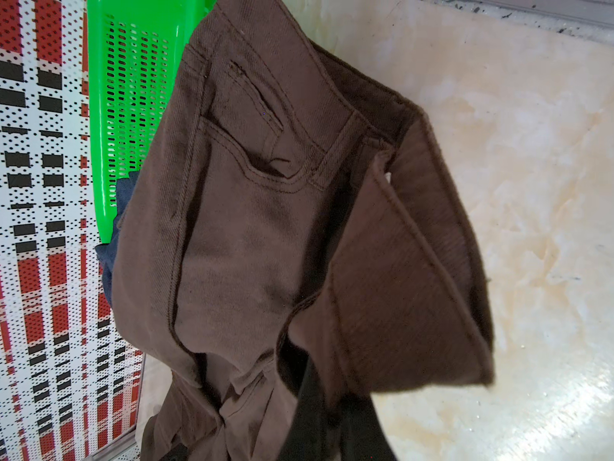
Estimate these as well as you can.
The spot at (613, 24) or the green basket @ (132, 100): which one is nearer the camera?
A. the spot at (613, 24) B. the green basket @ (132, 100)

A

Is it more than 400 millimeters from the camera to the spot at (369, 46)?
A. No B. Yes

A

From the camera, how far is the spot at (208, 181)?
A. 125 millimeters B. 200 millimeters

B

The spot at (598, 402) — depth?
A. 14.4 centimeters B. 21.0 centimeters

A

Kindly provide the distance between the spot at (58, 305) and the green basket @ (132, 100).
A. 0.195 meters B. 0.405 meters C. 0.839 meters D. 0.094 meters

B

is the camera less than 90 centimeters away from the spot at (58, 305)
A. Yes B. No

A

